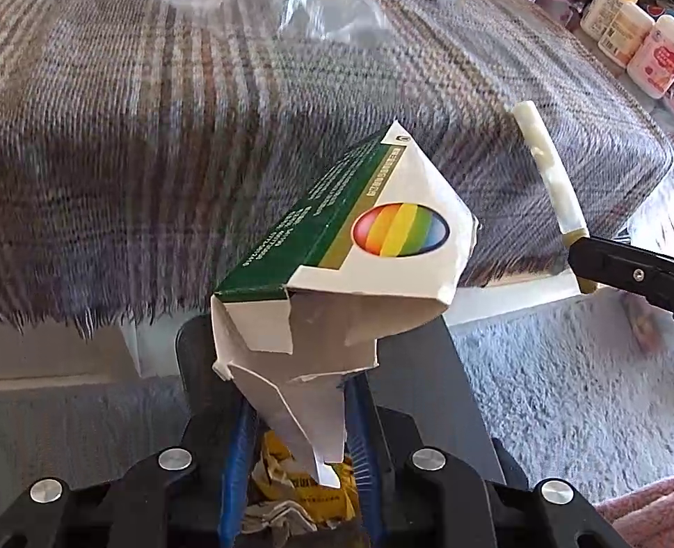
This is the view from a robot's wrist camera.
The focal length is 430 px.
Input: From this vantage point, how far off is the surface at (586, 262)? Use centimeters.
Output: 17.5
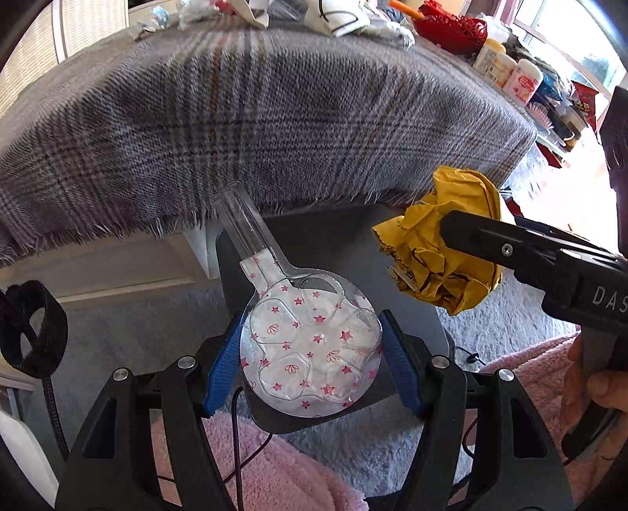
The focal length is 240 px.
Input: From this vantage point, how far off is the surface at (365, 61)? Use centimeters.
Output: 11.7
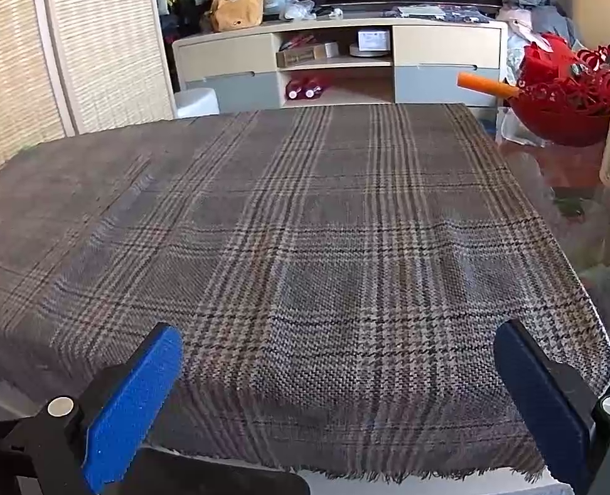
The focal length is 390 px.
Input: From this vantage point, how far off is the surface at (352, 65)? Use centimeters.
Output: 150.8
